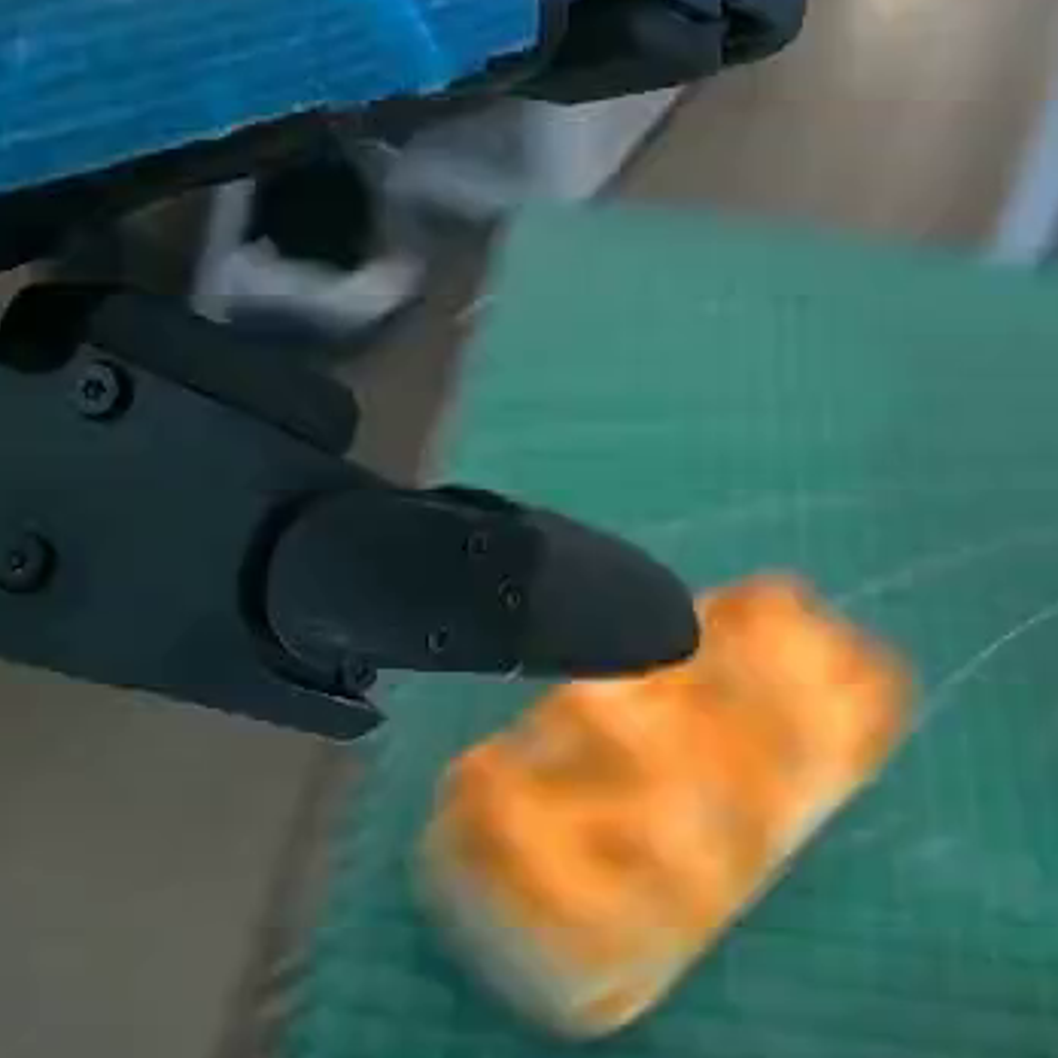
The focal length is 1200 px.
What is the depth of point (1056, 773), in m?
0.29
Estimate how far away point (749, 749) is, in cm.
23.0
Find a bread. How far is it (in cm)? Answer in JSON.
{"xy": [603, 834], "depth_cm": 21.8}
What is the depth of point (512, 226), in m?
0.45
